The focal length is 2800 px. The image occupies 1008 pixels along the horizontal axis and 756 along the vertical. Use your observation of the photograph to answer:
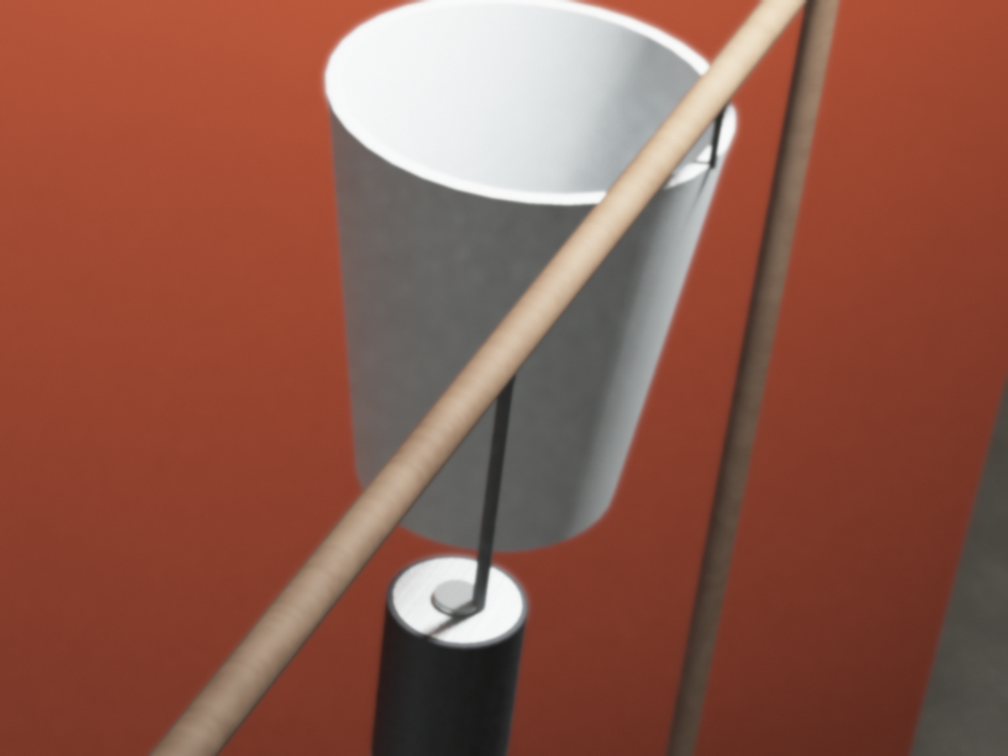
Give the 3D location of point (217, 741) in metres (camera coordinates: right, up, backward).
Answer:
(-0.039, -0.050, -0.386)

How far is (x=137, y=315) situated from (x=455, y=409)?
0.421 metres

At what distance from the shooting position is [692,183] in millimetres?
568

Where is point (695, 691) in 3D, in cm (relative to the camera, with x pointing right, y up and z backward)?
(5.0, -8.3, -73.6)

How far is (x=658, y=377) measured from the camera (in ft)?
3.152

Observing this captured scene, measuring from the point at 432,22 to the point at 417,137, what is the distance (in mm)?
27

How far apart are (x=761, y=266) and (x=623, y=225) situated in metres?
0.159

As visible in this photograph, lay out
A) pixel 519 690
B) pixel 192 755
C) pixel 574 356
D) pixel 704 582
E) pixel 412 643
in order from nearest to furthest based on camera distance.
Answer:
pixel 192 755, pixel 412 643, pixel 574 356, pixel 704 582, pixel 519 690

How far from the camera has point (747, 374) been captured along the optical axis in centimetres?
67.7

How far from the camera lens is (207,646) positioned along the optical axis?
3.118ft

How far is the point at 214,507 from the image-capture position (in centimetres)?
91.6

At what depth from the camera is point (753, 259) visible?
946 mm

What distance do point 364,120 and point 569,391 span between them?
0.248ft

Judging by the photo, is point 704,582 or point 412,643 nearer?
point 412,643

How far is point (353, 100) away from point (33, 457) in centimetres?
31.0

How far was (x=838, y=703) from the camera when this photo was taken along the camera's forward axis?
1103 mm

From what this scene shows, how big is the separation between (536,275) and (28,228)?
298 mm

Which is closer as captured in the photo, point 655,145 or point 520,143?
point 655,145

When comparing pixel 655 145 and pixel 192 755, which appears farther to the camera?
pixel 655 145

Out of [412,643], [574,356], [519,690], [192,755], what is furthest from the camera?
[519,690]

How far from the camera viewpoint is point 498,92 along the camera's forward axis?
2.063ft

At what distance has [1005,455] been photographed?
2351 millimetres

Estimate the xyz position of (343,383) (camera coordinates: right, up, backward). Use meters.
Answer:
(-0.052, -0.002, -0.907)
